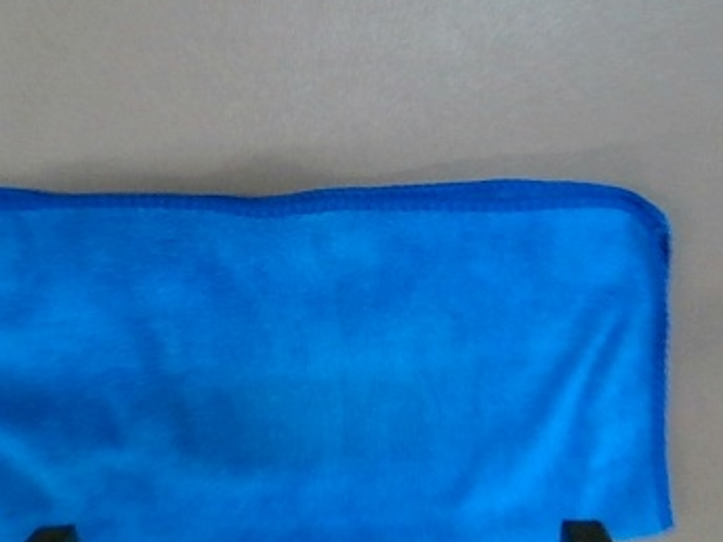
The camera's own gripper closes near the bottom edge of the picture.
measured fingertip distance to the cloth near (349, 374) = 0.152 meters
